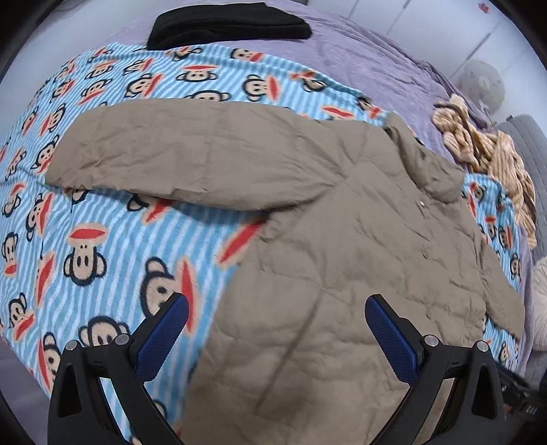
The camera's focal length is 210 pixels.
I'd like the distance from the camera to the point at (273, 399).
154 millimetres
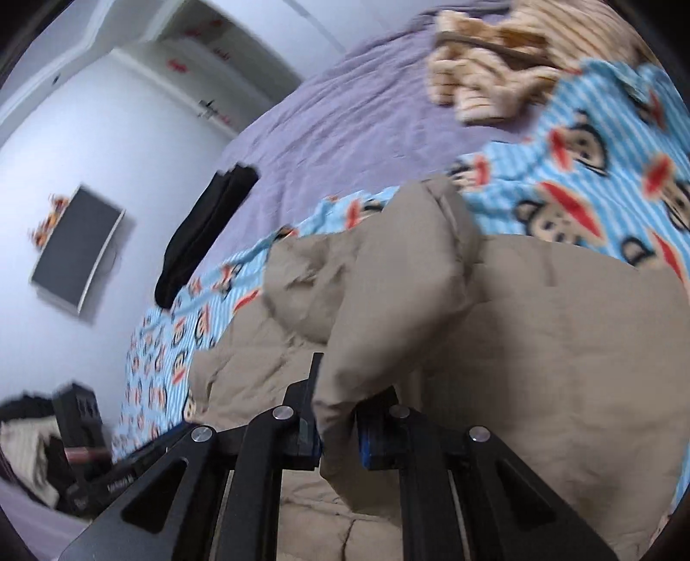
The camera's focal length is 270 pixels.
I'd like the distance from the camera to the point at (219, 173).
750 millimetres
